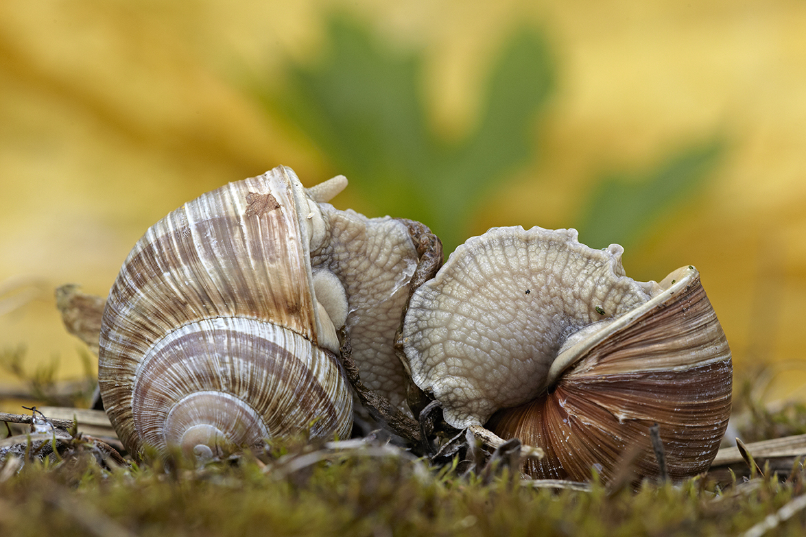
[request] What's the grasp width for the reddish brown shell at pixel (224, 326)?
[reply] 3.8 cm.
